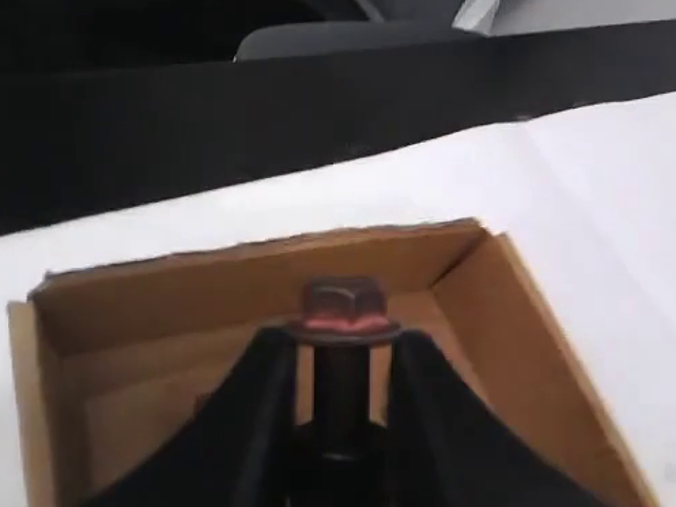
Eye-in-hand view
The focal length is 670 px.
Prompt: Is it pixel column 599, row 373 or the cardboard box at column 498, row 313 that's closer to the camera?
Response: The cardboard box at column 498, row 313

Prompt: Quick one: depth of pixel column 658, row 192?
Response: 34.1 centimeters

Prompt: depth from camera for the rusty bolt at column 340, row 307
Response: 11.0 centimeters

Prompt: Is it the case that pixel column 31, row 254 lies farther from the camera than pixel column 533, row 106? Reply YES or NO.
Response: NO

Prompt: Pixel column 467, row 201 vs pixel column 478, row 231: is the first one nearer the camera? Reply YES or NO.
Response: NO

